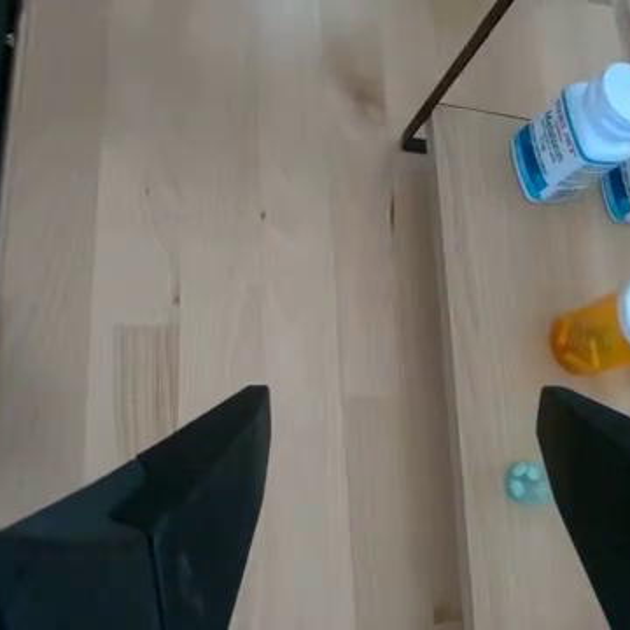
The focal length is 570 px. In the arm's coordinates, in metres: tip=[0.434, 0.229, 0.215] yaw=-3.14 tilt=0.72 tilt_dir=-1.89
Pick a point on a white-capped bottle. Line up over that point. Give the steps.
White-capped bottle: pixel (573, 142)
Going straight down, the gripper lands at: (258, 465)
Gap right in the picture: about 0.155 m
Gap up in the picture: about 0.175 m
Picture right, in the arm's axes = (cos(yaw), sin(yaw)) = (cos(-3.14), sin(-3.14)) = (-1.000, -0.002)
Picture up, in the arm's axes = (-sin(yaw), cos(yaw)) = (0.002, -1.000)
Move = gap right * picture right + gap up * picture up = 0.155 * (-1.000, -0.002) + 0.175 * (0.002, -1.000) = (-0.155, -0.175) m
Goal = tip + move = (0.434, 0.229) + (-0.155, -0.175) = (0.279, 0.054) m
Distance to move = sqrt((-0.155)^2 + (-0.175)^2) = 0.234 m
Lined up before the move (within 0.02 m)? 0.234 >= 0.02, so no
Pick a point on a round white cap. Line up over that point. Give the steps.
Round white cap: pixel (627, 90)
Going straight down, the gripper lands at: (258, 465)
Gap right in the picture: about 0.168 m
Gap up in the picture: about 0.190 m
Picture right, in the arm's axes = (cos(yaw), sin(yaw)) = (cos(-3.14), sin(-3.14)) = (-1.000, -0.002)
Picture up, in the arm's axes = (-sin(yaw), cos(yaw)) = (0.002, -1.000)
Move = gap right * picture right + gap up * picture up = 0.168 * (-1.000, -0.002) + 0.190 * (0.002, -1.000) = (-0.168, -0.190) m
Goal = tip + move = (0.434, 0.229) + (-0.168, -0.190) = (0.266, 0.039) m
Distance to move = sqrt((-0.168)^2 + (-0.190)^2) = 0.254 m
Lined up before the move (within 0.02 m)? 0.254 >= 0.02, so no
